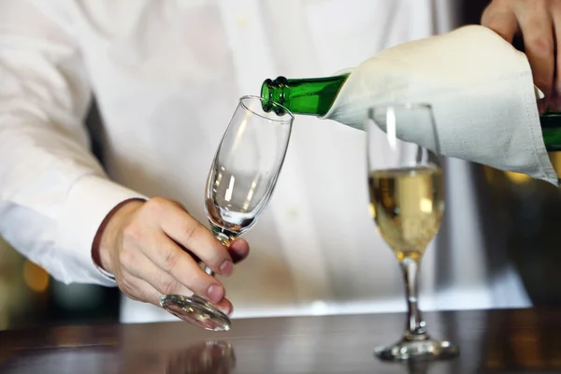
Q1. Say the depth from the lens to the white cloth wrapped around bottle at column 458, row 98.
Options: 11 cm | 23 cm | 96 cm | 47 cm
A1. 96 cm

